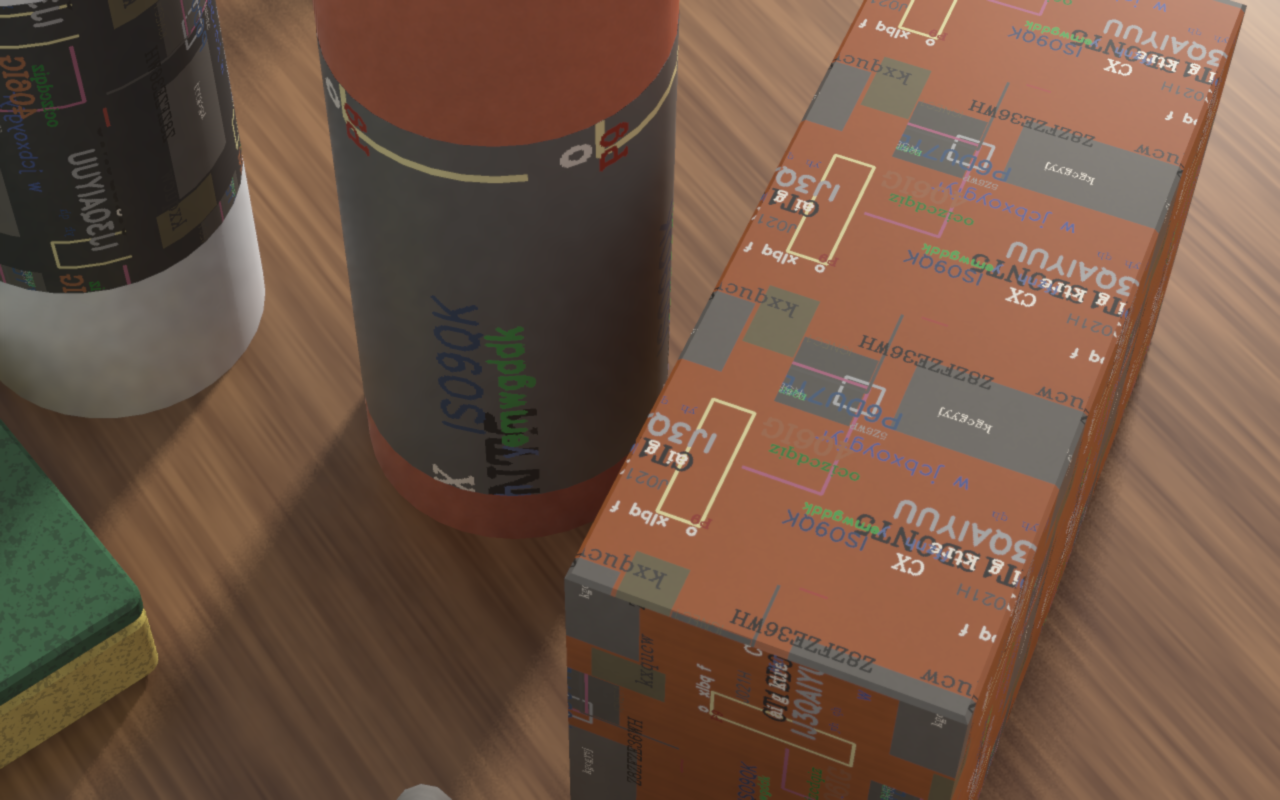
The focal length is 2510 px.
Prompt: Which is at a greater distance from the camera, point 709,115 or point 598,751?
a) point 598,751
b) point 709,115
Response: b) point 709,115

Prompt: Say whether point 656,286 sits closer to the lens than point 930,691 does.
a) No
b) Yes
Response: a) No

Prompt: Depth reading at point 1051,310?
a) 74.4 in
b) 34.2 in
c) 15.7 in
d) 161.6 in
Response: c) 15.7 in

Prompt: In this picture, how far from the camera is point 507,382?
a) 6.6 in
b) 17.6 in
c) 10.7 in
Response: b) 17.6 in

